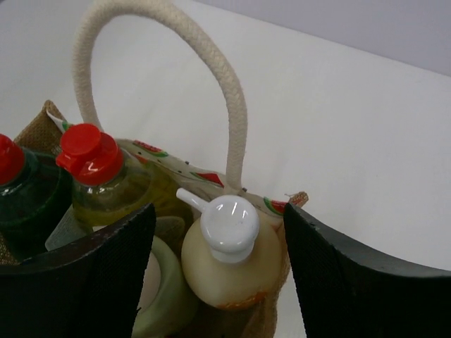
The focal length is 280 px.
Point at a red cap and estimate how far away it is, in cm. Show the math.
Pixel: (91, 156)
Edge pixels: (61, 137), (117, 173)
Apparent span = √((117 - 61)² + (173 - 137)²) = 67 px
Actual span ≈ 3.3 cm
Depth = focal length · actual span / apparent span = 280 · 3.3 / 67 = 13.8 cm
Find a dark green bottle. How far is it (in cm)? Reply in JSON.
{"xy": [35, 186], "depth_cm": 16.9}
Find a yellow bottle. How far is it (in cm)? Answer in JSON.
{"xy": [113, 184], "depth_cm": 15.8}
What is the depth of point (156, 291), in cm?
17.7
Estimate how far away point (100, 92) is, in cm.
42.7
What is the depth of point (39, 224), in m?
0.178
